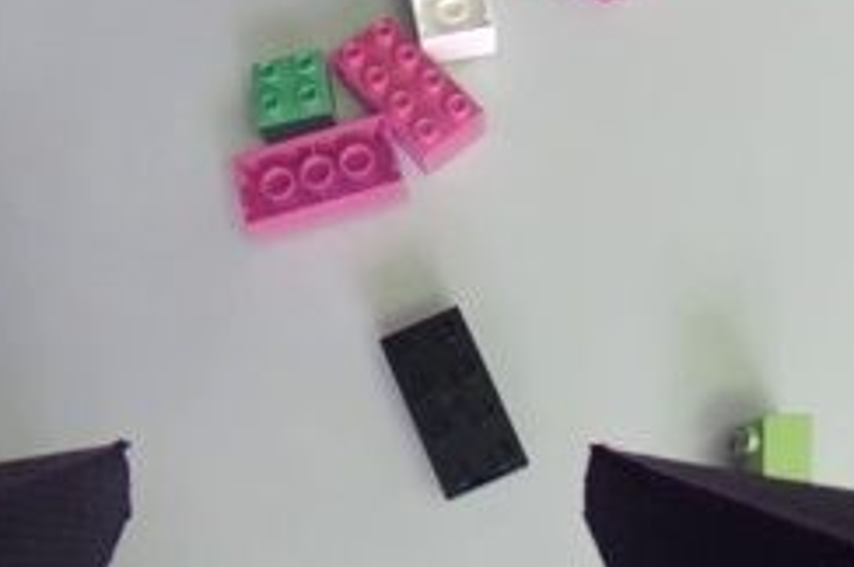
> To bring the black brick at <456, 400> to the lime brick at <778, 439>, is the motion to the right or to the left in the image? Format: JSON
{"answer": "right"}
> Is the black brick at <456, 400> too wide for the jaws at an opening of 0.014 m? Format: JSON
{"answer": true}
